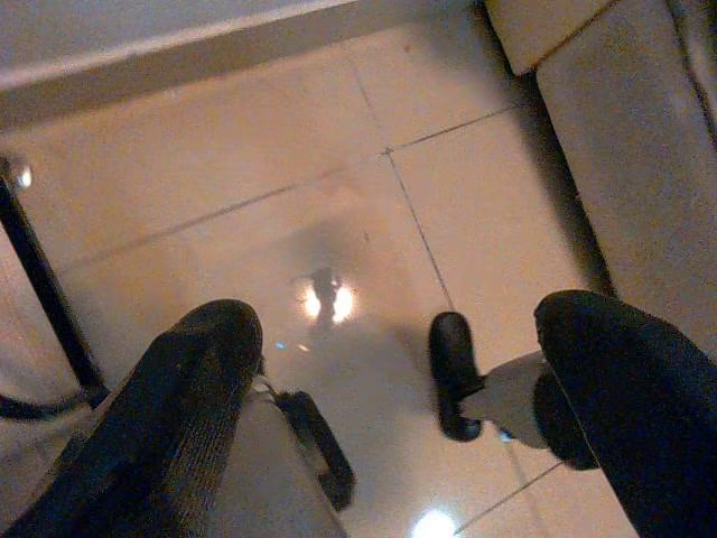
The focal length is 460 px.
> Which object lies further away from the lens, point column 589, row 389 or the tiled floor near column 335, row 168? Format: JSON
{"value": "tiled floor near column 335, row 168"}
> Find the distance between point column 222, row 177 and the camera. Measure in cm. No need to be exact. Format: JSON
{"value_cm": 61}
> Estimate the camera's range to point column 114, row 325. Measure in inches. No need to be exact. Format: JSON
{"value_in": 22}
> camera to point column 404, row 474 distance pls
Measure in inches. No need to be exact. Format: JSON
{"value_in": 26}
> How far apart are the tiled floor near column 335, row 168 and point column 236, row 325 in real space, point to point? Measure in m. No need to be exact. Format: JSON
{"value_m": 0.58}
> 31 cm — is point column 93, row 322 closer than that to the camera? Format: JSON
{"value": false}
